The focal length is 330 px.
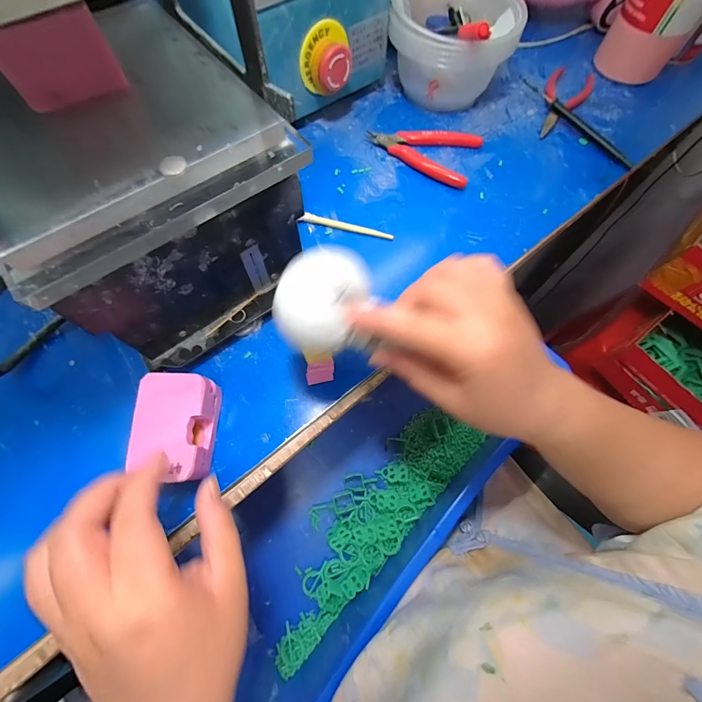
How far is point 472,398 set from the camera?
7.31 inches

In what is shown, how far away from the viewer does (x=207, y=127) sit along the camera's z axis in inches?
6.29

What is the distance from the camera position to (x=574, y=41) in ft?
1.439

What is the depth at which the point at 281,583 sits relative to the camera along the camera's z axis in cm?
34.6

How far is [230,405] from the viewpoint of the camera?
0.261 m

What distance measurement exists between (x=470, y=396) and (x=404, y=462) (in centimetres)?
22.2

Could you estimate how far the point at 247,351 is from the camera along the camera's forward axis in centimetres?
28.1

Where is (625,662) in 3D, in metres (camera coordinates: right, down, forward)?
(0.122, 0.139, 0.148)

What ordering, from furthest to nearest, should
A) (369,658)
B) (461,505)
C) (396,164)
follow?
(396,164) → (461,505) → (369,658)

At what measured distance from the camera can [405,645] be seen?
0.240 m

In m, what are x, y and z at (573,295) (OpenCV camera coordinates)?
(0.664, -0.166, 0.990)

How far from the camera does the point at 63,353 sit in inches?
10.96

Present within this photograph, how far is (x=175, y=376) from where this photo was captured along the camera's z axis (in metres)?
0.229

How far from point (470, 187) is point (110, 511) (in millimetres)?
395

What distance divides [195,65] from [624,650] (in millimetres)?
364

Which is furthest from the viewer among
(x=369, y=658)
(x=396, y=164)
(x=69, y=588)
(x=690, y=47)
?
(x=690, y=47)

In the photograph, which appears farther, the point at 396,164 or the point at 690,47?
the point at 690,47

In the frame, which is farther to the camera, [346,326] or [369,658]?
[369,658]

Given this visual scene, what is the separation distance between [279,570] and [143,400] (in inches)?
9.50

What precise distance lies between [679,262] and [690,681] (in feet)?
1.710

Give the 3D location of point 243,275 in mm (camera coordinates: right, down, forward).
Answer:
(-82, -58, 254)

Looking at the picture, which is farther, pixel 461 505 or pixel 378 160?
pixel 378 160

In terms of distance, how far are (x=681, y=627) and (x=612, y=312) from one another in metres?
0.643
